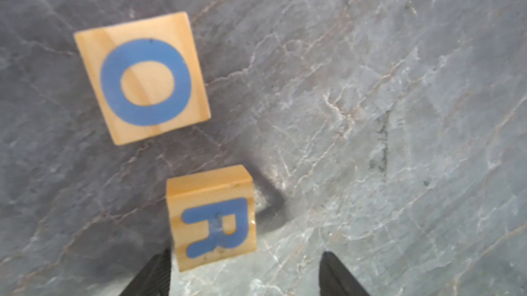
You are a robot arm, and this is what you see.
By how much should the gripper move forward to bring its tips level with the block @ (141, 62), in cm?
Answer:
0.6 cm
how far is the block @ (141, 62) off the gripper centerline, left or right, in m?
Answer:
0.027 m to the left
